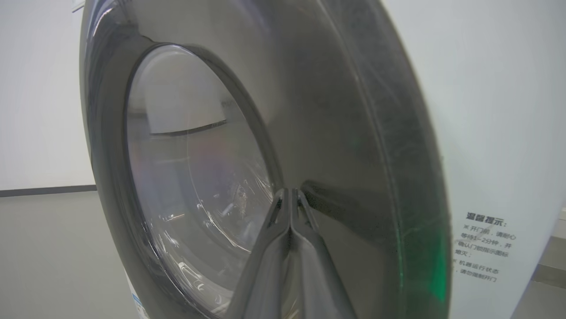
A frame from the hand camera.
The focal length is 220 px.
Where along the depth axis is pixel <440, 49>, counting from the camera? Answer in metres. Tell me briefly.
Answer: Estimated at 0.109 m.
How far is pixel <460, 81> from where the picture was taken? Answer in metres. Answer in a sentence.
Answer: The camera is 0.107 m from pixel <460, 81>.
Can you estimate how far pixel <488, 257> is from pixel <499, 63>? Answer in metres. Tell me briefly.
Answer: Approximately 0.102 m.
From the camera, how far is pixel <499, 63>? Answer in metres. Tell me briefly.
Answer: Roughly 0.098 m.
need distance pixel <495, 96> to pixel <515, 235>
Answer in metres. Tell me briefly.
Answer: Roughly 0.073 m.
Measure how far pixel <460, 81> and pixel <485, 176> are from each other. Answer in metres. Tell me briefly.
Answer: About 0.051 m, straight-line.
